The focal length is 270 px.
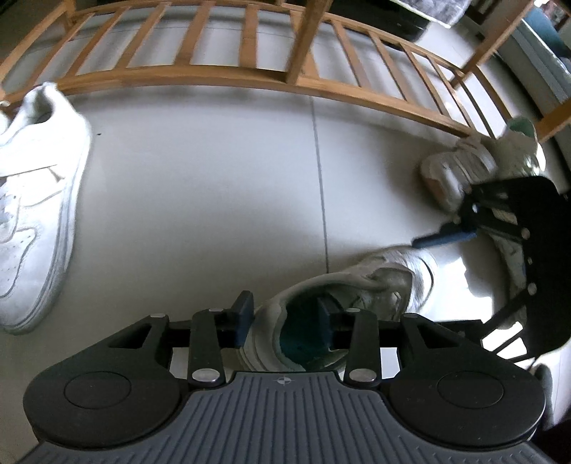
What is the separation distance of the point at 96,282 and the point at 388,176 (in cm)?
32.5

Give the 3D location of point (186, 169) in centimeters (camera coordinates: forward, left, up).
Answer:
(23.9, 9.5, 7.0)

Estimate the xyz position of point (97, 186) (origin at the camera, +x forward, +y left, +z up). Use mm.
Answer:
(212, 184, 55)

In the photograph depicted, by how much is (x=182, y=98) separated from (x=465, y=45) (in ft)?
3.57

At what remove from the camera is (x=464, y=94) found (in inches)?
17.64

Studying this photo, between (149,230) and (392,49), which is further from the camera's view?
(392,49)

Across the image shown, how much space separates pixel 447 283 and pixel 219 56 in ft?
1.36

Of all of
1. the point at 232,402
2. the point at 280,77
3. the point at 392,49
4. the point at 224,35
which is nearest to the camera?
the point at 232,402

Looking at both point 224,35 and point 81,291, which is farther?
point 224,35

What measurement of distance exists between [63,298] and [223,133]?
0.745ft

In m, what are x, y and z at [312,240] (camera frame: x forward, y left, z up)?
(0.249, -0.024, 0.003)

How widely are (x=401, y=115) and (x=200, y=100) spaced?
24.4 centimetres

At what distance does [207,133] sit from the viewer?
0.26m

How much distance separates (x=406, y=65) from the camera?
0.41 meters

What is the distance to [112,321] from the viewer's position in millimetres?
184

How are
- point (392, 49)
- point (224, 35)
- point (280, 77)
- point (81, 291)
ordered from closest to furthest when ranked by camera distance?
point (81, 291)
point (280, 77)
point (224, 35)
point (392, 49)

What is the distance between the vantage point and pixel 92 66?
0.811 feet

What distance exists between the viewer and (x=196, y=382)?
0.201 feet

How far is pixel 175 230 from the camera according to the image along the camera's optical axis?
0.724 feet

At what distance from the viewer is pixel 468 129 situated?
321 millimetres

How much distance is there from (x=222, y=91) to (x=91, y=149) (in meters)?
0.17

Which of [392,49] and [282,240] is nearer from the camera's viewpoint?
[282,240]

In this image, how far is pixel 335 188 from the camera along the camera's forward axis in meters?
0.27
